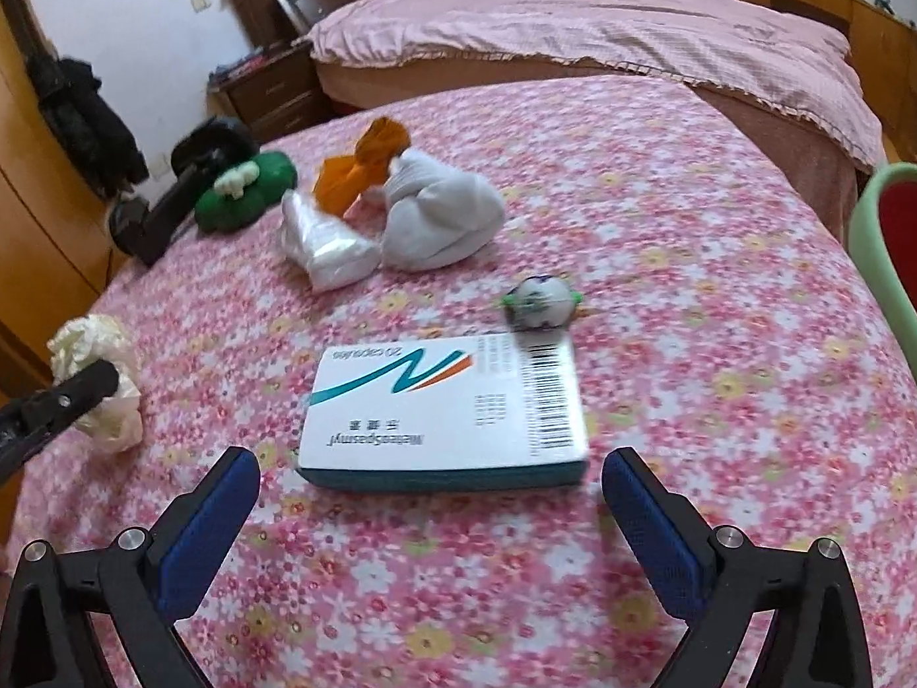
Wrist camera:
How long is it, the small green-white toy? 27 mm
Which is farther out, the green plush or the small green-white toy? the green plush
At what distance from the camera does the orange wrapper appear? 209 mm
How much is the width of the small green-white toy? 18 mm
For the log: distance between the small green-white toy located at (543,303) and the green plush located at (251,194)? 243 mm
